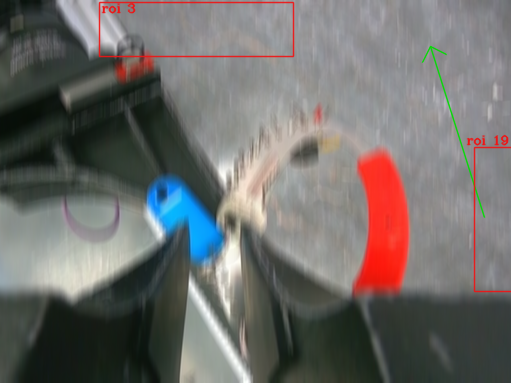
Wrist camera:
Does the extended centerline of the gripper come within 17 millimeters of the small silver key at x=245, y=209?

no

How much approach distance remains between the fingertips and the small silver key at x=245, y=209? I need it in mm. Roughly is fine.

27 millimeters

